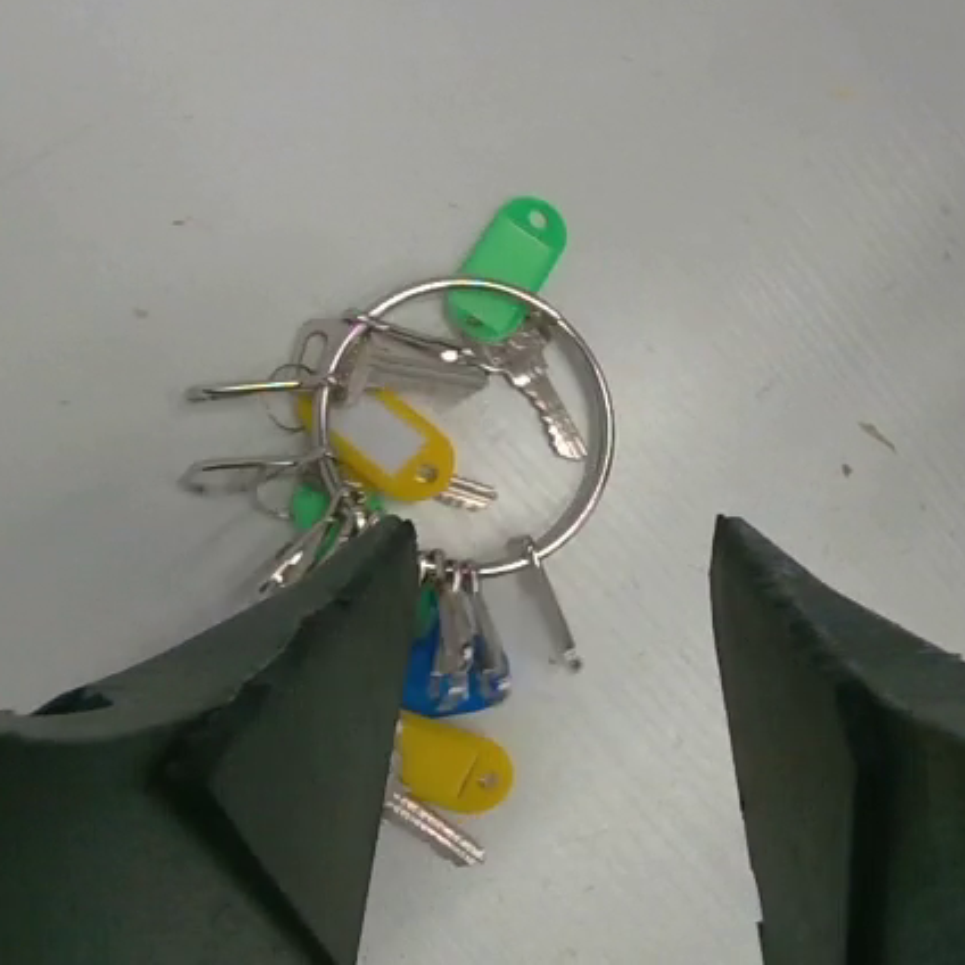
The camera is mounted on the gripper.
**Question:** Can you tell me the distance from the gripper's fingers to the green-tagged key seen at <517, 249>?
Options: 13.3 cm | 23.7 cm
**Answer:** 13.3 cm

